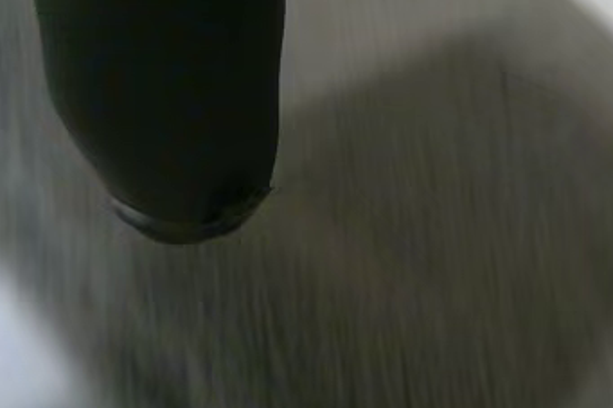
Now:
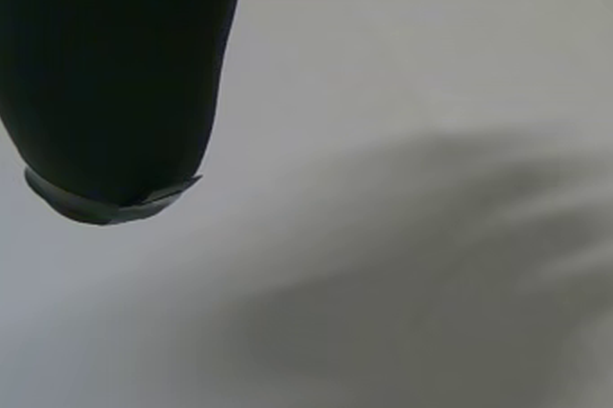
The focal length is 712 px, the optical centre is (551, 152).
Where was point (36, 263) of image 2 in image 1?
out of view
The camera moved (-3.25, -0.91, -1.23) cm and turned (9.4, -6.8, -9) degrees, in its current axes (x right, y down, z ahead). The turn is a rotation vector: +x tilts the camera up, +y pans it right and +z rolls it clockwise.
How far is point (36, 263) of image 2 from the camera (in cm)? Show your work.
Match in image 1: out of view, so can't triangulate
Depth by eye ≈ 14.9 cm
